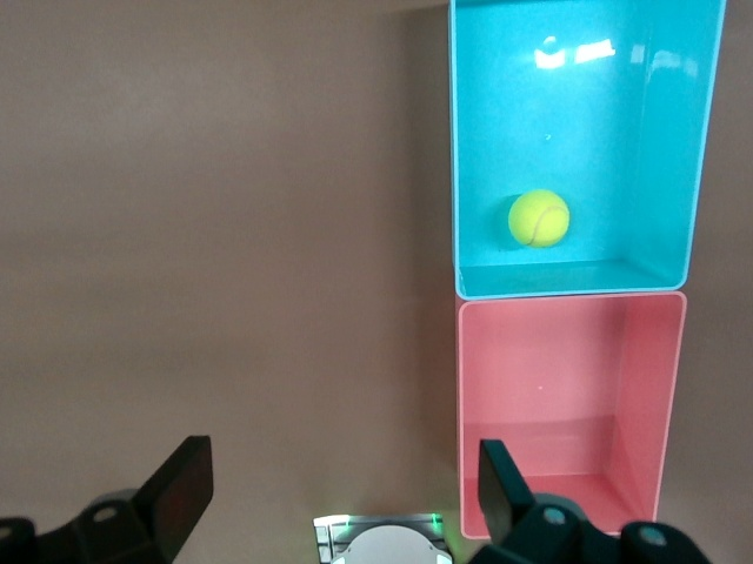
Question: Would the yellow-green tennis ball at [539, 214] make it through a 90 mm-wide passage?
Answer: Yep.

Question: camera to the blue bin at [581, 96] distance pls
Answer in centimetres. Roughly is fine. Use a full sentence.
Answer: Relative to the camera, the blue bin at [581, 96] sits at a depth of 51 cm.

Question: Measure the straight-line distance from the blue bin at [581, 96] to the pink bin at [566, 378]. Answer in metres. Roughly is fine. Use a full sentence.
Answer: Taking depth into account, the blue bin at [581, 96] and the pink bin at [566, 378] are 0.35 m apart.

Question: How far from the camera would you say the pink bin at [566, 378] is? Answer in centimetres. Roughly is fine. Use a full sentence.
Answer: From where the picture was taken, the pink bin at [566, 378] is about 61 cm away.

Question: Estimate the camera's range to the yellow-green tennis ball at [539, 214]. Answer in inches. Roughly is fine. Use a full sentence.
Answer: The estimated depth of the yellow-green tennis ball at [539, 214] from the camera is 20 in.

